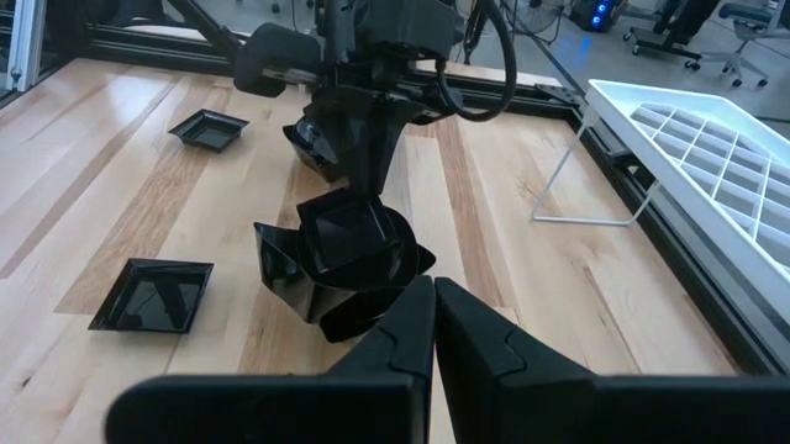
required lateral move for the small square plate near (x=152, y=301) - left
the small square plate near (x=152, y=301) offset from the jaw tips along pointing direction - 15.4 centimeters
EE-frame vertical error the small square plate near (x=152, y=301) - 9.9 centimeters down
